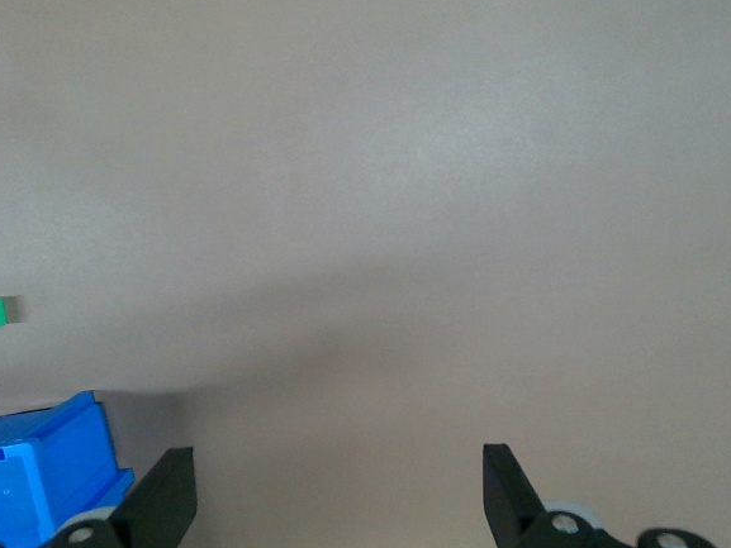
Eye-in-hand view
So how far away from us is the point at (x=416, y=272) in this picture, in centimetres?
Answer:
59.7
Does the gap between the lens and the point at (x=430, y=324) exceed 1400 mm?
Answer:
Nope
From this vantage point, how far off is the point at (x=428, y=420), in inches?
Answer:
24.6
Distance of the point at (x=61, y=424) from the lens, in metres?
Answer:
0.562
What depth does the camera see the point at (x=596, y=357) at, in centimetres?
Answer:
60.2
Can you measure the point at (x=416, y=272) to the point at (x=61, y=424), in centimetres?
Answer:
44.8
